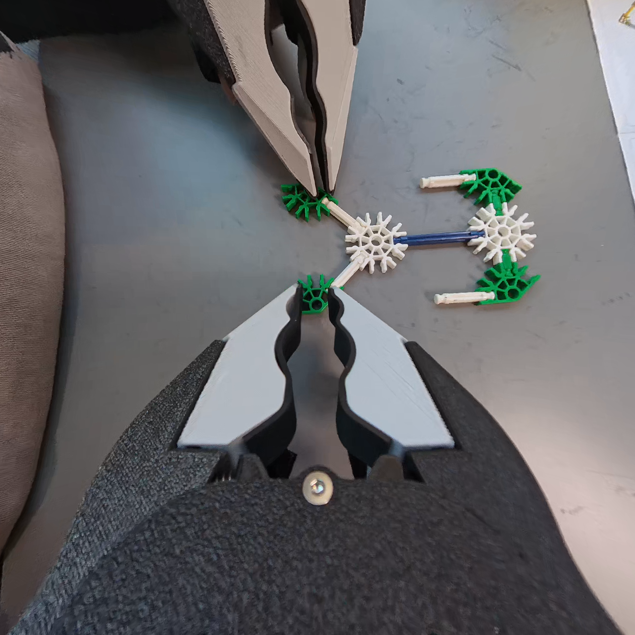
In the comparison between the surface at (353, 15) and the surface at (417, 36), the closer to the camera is the surface at (353, 15).
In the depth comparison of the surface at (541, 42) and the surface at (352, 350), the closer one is the surface at (352, 350).
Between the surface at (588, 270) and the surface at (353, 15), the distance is 18.7cm.
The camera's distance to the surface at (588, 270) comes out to 16.0cm.
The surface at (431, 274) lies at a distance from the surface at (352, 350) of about 9.8cm.
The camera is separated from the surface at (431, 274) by 16.4cm.
